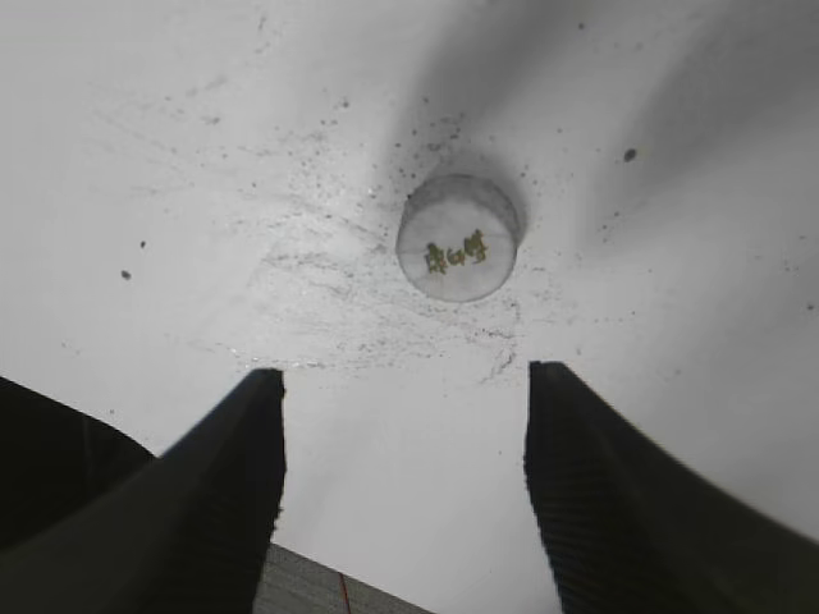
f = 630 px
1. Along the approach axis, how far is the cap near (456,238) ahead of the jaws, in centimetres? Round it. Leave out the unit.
4
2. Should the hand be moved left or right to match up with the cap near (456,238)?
right
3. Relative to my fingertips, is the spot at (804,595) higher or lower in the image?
lower
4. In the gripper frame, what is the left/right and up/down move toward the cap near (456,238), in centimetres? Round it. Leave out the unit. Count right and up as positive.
1, 2
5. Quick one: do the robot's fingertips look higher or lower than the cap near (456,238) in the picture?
lower
